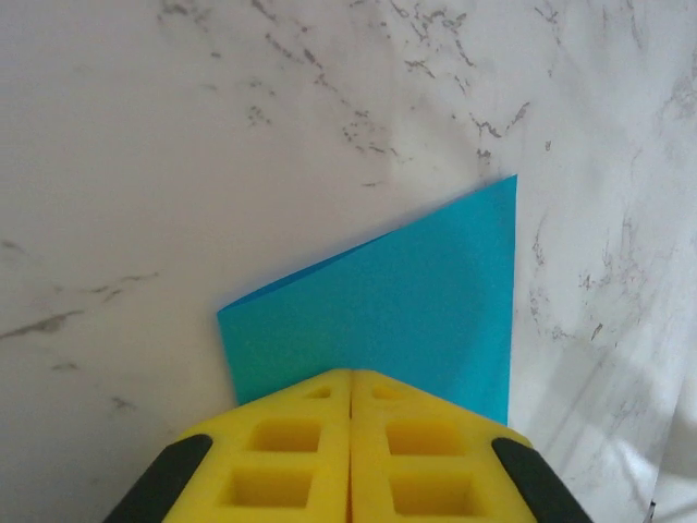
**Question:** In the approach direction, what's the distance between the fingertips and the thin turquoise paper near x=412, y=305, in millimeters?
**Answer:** 16 mm

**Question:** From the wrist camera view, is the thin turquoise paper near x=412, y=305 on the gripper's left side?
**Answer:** No

